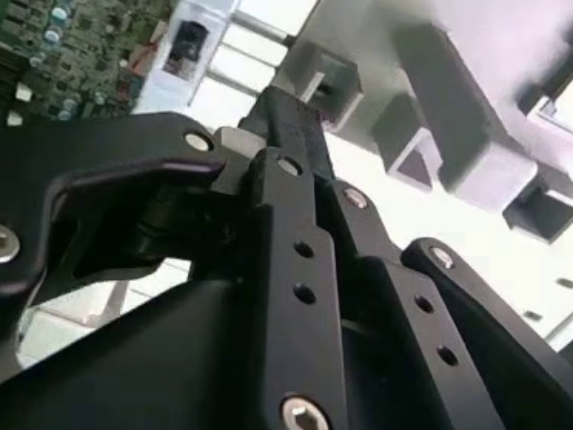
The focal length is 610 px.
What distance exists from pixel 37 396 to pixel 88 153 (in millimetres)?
42

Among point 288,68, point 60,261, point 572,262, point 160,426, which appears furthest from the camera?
point 572,262

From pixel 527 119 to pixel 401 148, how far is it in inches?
3.62

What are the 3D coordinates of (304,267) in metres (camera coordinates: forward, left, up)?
(0.090, -0.002, -0.007)

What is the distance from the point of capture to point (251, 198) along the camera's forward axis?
109 mm

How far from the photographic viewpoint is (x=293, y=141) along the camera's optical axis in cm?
13.7

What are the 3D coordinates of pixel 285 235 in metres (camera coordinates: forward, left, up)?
(0.095, 0.000, -0.003)

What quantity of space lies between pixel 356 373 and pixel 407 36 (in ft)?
1.00

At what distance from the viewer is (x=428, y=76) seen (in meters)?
0.33

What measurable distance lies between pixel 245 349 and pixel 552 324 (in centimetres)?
49.6

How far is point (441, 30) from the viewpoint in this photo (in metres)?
0.35

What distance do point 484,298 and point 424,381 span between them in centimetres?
3.7

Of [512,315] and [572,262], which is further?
[572,262]

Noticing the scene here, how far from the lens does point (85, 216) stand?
0.304 ft

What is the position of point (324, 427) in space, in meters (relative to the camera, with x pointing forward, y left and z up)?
(0.067, -0.004, -0.022)

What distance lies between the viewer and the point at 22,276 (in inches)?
2.66

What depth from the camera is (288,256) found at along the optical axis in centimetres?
9.0

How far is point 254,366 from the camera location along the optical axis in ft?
0.23

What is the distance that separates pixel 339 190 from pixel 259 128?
31 millimetres

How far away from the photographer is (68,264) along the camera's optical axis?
9.6 centimetres

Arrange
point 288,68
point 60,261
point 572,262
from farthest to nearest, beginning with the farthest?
point 572,262 > point 288,68 > point 60,261
